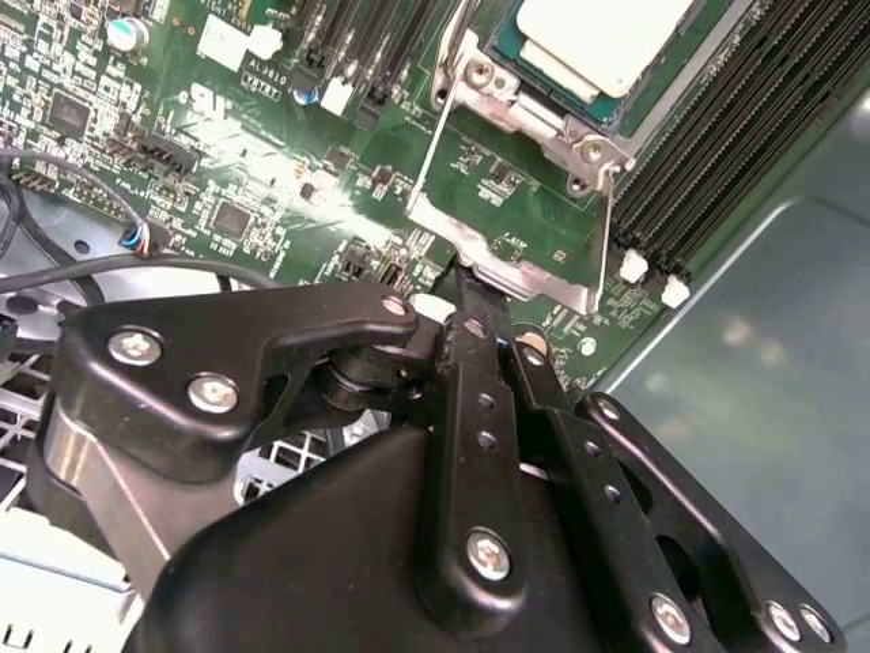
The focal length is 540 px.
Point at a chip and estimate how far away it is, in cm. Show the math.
Location: (231, 221)
Edge pixels: (215, 213), (245, 228)
Apparent size = √((245 − 215)² + (228 − 213)²) = 34 px
Real size ≈ 1.2 cm
Depth = focal length × real size / apparent size = 540 × 1.2 / 34 = 19.1 cm
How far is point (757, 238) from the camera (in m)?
0.194
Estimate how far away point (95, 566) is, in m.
0.167
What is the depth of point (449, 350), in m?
0.110
